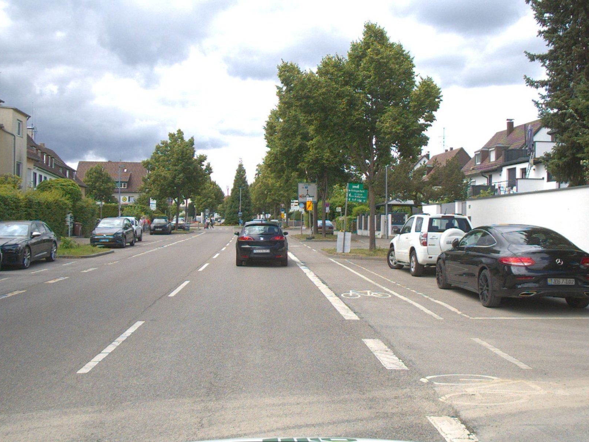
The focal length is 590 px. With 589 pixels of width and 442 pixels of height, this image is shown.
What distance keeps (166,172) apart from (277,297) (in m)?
57.7

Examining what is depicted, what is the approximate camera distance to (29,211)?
31.0 meters

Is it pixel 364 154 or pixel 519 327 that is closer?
pixel 519 327

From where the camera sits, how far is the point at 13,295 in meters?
12.0

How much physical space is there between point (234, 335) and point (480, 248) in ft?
18.4

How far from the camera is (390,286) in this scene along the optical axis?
13.7 meters

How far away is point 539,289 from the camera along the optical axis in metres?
9.72

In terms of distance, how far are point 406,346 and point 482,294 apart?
4.98m

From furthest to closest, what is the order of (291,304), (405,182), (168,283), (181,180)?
(181,180) > (405,182) > (168,283) > (291,304)

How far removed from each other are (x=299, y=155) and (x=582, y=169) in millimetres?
25014

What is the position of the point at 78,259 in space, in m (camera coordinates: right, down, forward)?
(-8.52, 1.43, 23.29)

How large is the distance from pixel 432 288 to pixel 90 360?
872cm

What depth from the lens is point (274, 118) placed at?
48623mm

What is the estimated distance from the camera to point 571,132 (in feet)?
65.1

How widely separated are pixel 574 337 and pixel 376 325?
260 cm

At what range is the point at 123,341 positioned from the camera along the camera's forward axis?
7.35 metres

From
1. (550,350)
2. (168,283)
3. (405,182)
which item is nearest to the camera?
(550,350)

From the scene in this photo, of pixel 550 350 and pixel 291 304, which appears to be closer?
pixel 550 350

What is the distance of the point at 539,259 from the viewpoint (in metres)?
9.35

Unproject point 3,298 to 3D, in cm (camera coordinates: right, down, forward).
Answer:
(-573, 145, 1155)

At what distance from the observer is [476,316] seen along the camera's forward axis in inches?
377

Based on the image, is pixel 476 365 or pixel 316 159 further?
pixel 316 159

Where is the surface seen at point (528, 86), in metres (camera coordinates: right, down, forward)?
(8.18, -4.49, 21.03)
